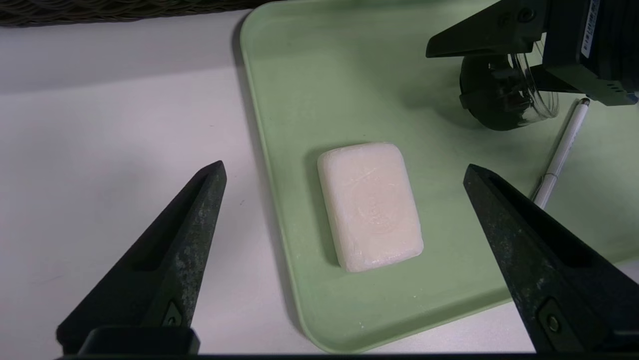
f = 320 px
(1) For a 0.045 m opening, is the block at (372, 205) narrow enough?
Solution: No
